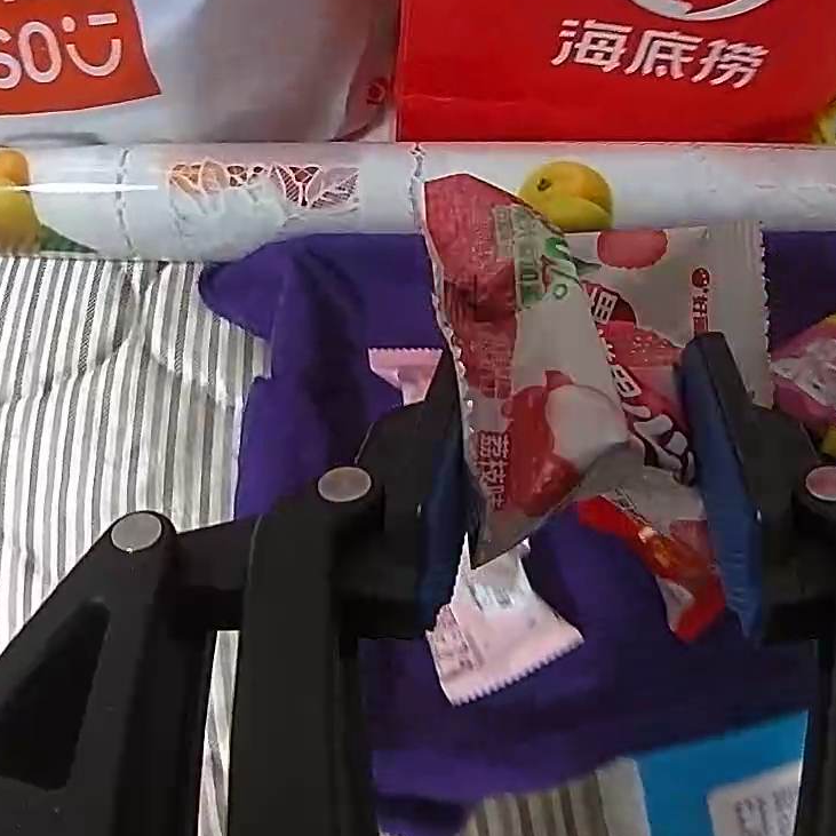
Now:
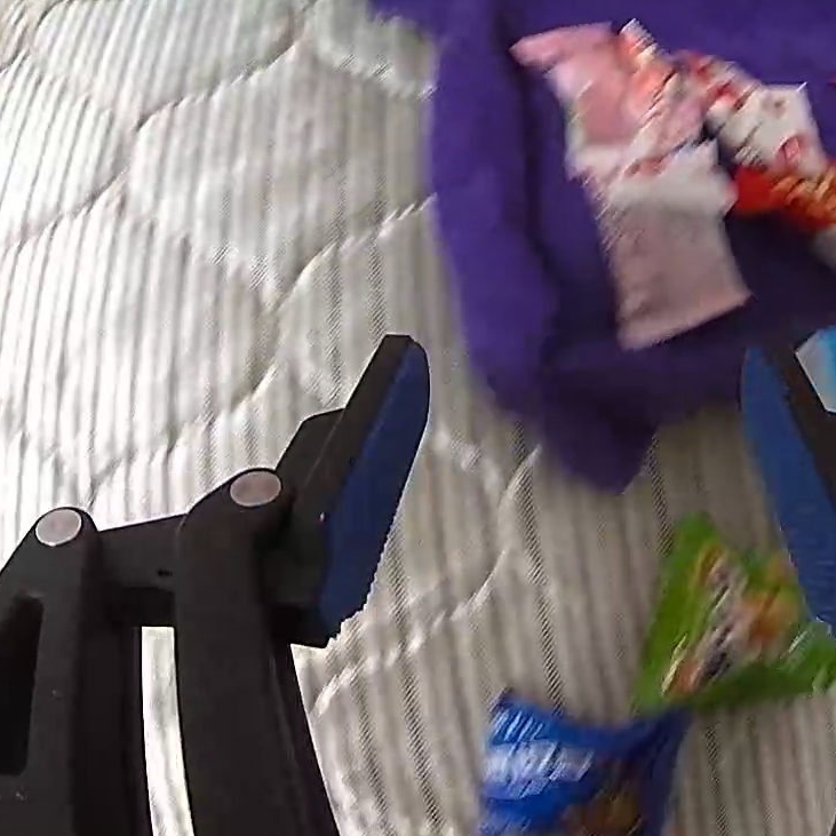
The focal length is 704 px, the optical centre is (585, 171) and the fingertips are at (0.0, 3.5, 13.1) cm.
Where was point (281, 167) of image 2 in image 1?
[111, 491]
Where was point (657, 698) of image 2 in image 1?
out of view
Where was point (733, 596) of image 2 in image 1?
out of view
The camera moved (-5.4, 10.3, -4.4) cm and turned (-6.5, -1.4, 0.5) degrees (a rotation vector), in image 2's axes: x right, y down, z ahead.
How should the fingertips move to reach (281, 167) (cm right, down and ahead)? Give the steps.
In image 1: (111, 491)
Lens distortion: too large to triangulate
Depth ≈ 26.7 cm
Right of the camera ≈ -12.3 cm
Down from the camera ≈ -0.2 cm
From the fingertips = (right, down, depth) - fingertips = (-12.3, -0.2, 26.7) - (0.0, 3.5, 13.1) = (-12.3, -3.7, 13.6) cm
Between the fingers? no
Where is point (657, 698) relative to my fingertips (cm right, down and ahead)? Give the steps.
In image 1: out of view, so can't triangulate
Depth ≈ 18.2 cm
Right of the camera ≈ 2.3 cm
Down from the camera ≈ 17.2 cm
From the fingertips = (right, down, depth) - fingertips = (2.3, 17.2, 18.2) - (0.0, 3.5, 13.1) = (2.3, 13.7, 5.1) cm
Between the fingers? no
